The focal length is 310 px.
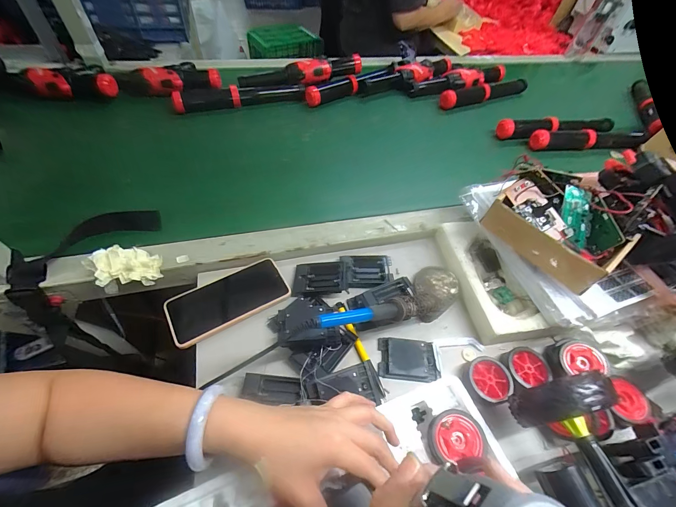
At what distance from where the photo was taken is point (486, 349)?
1.426 ft

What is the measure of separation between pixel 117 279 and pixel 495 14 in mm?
1809

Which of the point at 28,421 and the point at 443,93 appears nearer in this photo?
the point at 28,421

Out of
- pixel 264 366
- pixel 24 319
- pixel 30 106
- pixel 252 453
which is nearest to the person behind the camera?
pixel 252 453

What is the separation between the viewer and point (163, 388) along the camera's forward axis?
0.991 feet

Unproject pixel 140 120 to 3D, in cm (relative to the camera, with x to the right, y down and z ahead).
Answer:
(-46.6, -31.5, 72.1)

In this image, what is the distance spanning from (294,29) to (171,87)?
3.557 feet

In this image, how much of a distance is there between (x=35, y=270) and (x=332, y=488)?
0.472m

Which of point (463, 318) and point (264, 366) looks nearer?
point (264, 366)

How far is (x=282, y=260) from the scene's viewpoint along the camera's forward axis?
49.5 centimetres

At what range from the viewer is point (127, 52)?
83.2 cm

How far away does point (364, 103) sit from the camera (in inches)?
30.41

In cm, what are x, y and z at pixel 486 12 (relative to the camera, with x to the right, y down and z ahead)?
(67.9, -110.1, 139.4)

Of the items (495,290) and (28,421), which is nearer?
(28,421)

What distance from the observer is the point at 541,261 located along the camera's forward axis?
0.423 m

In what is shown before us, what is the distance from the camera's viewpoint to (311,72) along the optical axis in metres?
0.736

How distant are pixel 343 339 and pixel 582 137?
752 millimetres

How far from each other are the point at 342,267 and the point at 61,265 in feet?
1.318

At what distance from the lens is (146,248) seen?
0.463 metres

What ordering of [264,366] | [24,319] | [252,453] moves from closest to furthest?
[252,453] < [264,366] < [24,319]

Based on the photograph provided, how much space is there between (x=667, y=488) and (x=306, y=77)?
0.878 meters

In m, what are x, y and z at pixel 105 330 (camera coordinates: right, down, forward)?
(-0.456, 0.151, 0.598)

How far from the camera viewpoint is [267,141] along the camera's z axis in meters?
0.644
